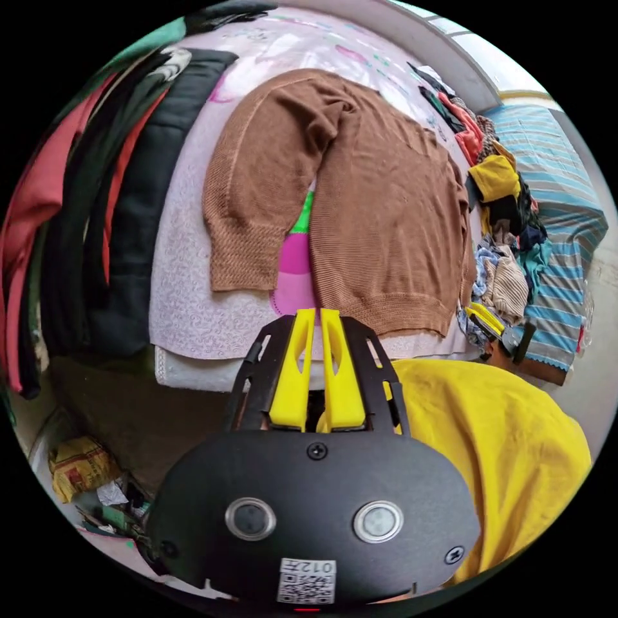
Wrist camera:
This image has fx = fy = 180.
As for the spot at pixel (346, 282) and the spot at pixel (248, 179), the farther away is the spot at pixel (346, 282).
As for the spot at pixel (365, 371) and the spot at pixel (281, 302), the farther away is the spot at pixel (281, 302).
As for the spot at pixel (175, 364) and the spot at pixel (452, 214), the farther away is the spot at pixel (452, 214).
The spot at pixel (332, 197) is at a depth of 214 millimeters.
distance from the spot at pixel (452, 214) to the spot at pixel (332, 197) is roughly 394 millimeters
